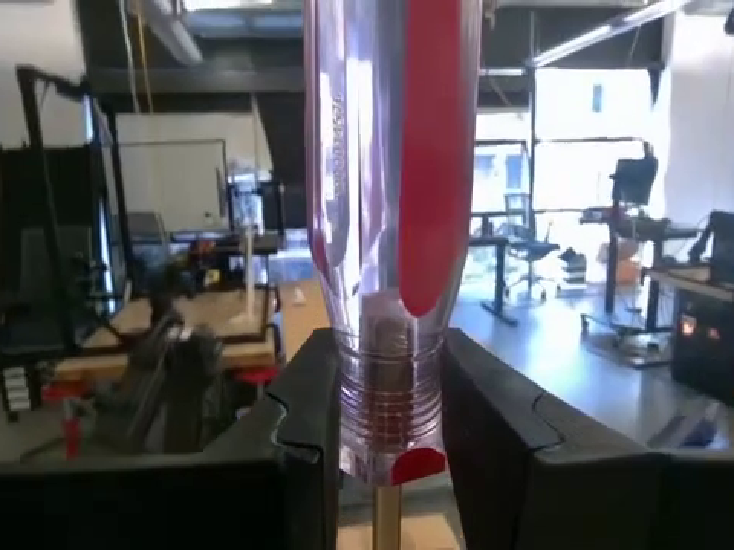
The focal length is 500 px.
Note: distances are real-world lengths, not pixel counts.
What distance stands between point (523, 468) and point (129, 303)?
262.0 centimetres

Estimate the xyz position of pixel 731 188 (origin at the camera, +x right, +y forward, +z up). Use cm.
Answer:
(288.8, 393.7, 68.4)

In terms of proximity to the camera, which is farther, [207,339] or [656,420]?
[656,420]

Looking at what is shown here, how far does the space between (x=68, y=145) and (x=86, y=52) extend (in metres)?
1.702

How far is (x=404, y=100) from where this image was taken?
81 millimetres

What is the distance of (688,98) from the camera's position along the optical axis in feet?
13.371

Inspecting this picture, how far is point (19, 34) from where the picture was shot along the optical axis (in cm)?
403.4

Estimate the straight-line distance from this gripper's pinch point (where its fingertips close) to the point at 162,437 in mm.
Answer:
596

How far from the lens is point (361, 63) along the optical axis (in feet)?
0.264

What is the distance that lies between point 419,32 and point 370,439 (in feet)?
0.238

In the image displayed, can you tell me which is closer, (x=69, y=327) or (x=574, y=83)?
(x=69, y=327)

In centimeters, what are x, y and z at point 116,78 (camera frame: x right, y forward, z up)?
(-225.8, 441.8, 177.4)

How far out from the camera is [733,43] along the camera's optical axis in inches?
151.83

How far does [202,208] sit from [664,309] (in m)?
3.889

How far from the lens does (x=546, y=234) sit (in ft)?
15.658

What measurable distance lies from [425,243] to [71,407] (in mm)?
2010

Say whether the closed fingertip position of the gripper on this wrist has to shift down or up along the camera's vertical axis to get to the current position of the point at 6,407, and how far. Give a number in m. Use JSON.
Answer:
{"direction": "down", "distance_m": 0.463}

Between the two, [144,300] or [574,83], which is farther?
[574,83]

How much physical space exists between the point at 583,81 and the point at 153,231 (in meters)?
4.003

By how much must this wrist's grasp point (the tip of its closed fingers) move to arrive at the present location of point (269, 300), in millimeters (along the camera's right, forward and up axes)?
(-493, 2371, -108)

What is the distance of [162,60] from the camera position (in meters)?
4.547

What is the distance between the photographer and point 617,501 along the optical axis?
0.045 m

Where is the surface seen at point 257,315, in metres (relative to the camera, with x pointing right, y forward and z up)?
(-0.482, 2.192, -0.178)

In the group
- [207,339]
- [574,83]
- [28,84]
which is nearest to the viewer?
[207,339]

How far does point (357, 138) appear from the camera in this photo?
84mm

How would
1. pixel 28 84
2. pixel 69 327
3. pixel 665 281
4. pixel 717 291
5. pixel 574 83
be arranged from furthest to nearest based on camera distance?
pixel 574 83 > pixel 665 281 > pixel 717 291 > pixel 69 327 > pixel 28 84

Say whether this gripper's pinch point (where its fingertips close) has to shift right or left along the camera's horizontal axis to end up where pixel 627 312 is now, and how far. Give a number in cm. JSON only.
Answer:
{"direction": "right", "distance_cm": 223.3}
